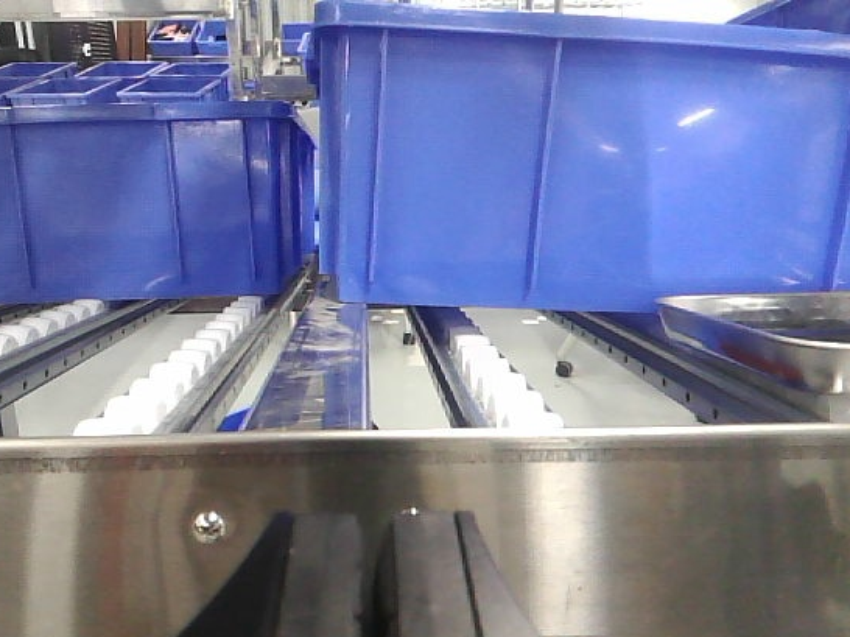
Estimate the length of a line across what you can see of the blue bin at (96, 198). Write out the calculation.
True size ≈ 17.3 cm
Endpoints: (93, 106), (100, 296)
Size in pixels = √((100 - 93)² + (296 - 106)²) = 190 px
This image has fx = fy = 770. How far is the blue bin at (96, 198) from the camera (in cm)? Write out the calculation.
Depth = focal length × true size / size in pixels = 770 × 17.3 / 190 = 70.1 cm
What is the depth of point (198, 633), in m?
0.080
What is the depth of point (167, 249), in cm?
70.1
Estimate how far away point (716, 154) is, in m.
0.474
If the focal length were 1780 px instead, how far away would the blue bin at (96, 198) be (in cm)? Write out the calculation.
Depth = focal length × true size / size in pixels = 1780 × 17.3 / 190 = 162.1 cm
